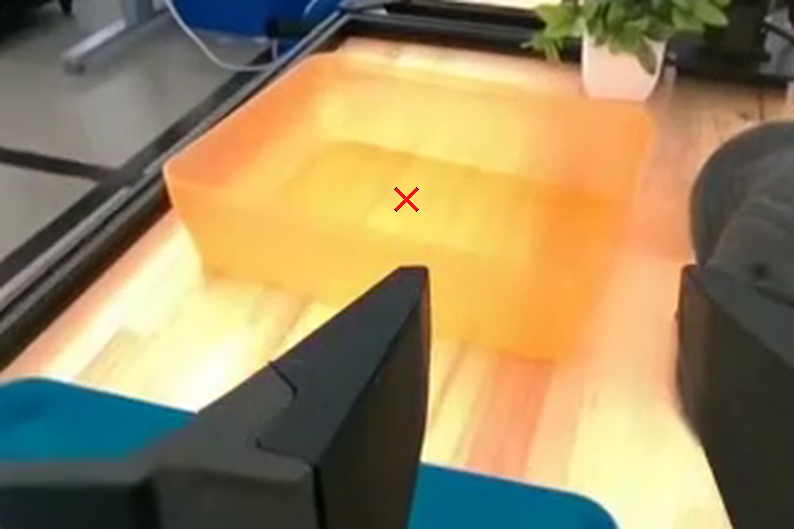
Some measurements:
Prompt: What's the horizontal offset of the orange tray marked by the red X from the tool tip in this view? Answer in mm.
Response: To be in line with the orange tray marked by the red X, the fingertips should slide 67 millimeters to the left.

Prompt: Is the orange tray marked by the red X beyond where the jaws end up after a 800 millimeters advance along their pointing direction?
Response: Nope

